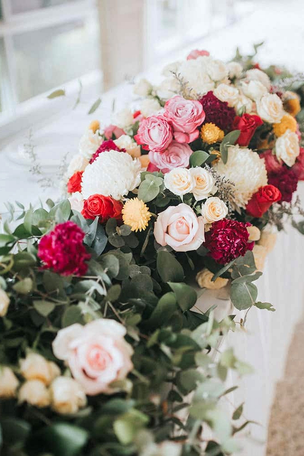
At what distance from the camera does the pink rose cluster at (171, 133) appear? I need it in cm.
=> ~111.0 centimeters
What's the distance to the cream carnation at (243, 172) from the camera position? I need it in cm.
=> ~115.1 centimeters
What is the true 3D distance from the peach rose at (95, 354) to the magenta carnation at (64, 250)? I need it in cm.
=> ~14.5 centimeters
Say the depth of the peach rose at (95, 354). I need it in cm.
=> ~79.8 centimeters
